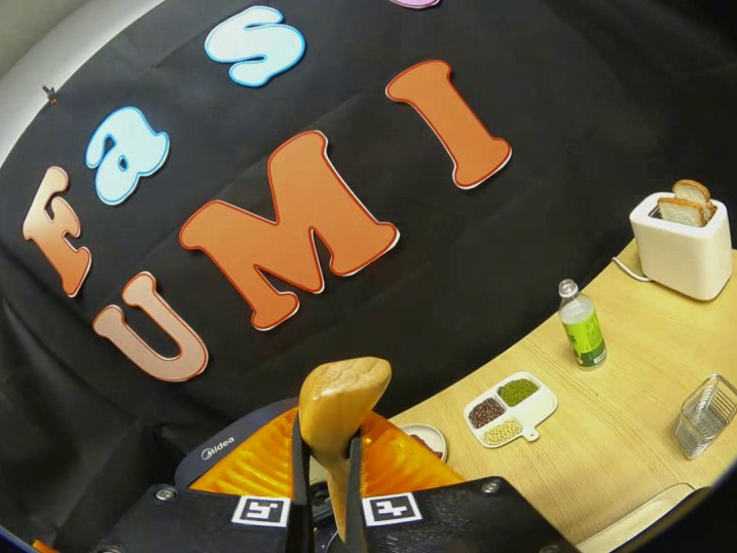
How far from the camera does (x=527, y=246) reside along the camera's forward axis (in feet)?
2.23

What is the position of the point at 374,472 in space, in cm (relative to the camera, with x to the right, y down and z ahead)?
(0.5, 7.0, 8.7)

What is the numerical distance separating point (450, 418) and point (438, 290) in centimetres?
31.9

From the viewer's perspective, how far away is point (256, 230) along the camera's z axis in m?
0.60

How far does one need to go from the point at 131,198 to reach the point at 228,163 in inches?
9.81

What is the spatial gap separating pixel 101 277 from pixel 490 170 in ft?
3.07

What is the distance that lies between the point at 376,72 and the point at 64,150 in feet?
2.59

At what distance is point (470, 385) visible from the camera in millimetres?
697

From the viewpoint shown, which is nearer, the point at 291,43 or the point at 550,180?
the point at 291,43

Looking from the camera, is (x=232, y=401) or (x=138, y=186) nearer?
(x=138, y=186)

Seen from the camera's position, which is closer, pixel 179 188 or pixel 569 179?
pixel 179 188

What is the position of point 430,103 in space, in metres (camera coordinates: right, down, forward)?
(0.137, -0.389, 0.570)

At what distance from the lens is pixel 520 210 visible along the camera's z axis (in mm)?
654

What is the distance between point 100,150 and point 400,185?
0.69 metres

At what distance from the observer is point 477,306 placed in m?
0.71

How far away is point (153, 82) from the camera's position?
487 millimetres

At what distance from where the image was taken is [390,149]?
1.943ft

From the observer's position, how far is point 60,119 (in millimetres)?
463

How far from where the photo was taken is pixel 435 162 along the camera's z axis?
609mm

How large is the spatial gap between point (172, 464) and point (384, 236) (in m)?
0.98

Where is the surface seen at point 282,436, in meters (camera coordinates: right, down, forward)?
(-0.030, 0.069, 0.107)
